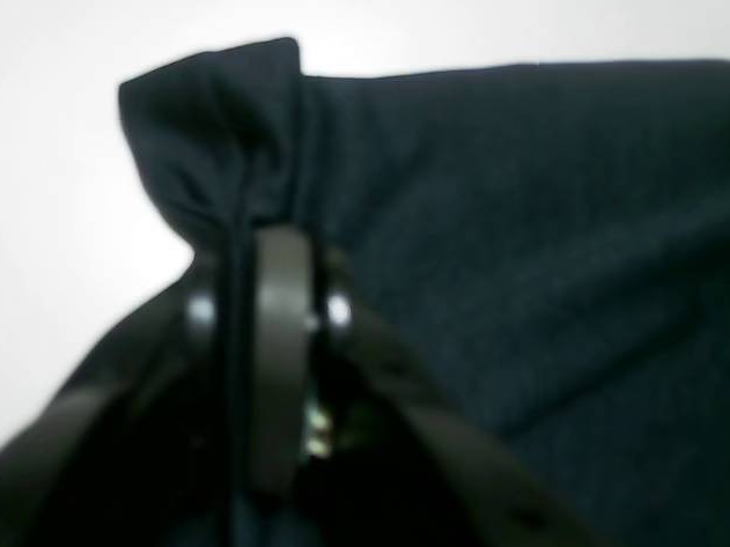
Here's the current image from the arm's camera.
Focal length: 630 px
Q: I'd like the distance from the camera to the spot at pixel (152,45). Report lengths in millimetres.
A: ~152 millimetres.
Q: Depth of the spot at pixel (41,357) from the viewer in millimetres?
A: ~134 millimetres.
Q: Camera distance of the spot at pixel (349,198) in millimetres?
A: ~139 millimetres.
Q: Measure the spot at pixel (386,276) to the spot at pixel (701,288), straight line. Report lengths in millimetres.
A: ~72 millimetres.
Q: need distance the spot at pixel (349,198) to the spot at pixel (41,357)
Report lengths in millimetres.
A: ~79 millimetres.
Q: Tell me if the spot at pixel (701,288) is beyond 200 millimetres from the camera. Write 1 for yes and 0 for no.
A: 0
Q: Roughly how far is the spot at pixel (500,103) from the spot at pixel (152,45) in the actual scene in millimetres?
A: ~83 millimetres.
